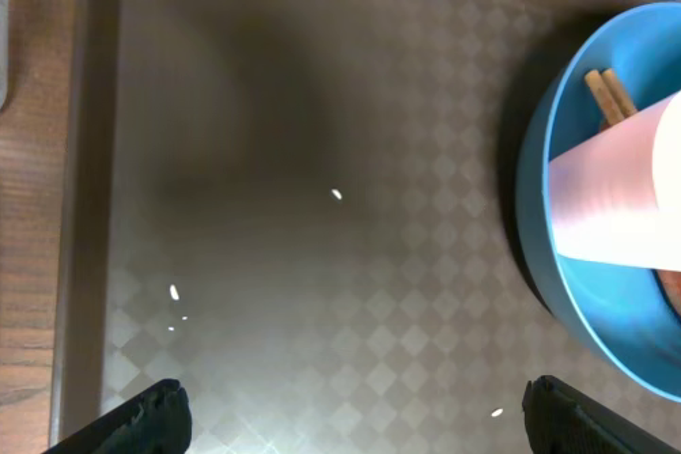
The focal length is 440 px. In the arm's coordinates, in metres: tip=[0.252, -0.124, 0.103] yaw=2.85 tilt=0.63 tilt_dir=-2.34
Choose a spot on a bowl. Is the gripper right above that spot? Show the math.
Bowl: at (669, 45)
Going straight down, the gripper lands at: (275, 341)
Offset right in the picture ≈ 0.208 m
Offset up in the picture ≈ 0.160 m
Picture right, in the arm's axes = (cos(yaw), sin(yaw)) = (cos(2.85), sin(2.85)) = (-0.958, 0.287)
Picture up, in the arm's axes = (-sin(yaw), cos(yaw)) = (-0.287, -0.958)
Move = offset right · picture right + offset up · picture up = 0.208 · (-0.958, 0.287) + 0.160 · (-0.287, -0.958) = (-0.245, -0.094) m
Target = tip + move = (0.252, -0.124) + (-0.245, -0.094) = (0.007, -0.218) m
Length of the move = √((-0.245)² + (-0.094)²) = 0.262 m
Lined up (within 0.02 m)? 0.262 ≥ 0.02, so no
